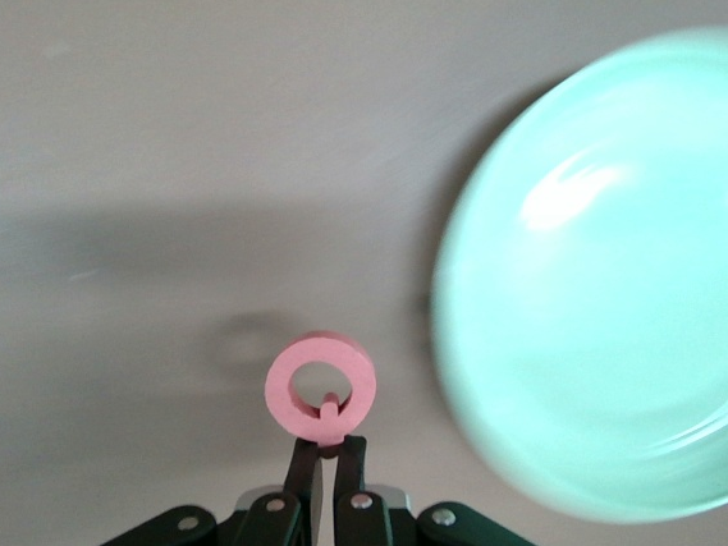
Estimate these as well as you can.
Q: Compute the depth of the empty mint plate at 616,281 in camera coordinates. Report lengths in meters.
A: Looks like 0.217 m.
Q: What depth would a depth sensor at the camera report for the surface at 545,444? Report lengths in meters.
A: It's about 0.219 m away.
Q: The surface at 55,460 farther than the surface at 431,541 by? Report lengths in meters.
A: My estimate is 0.105 m.
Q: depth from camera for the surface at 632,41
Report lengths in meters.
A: Roughly 0.212 m.
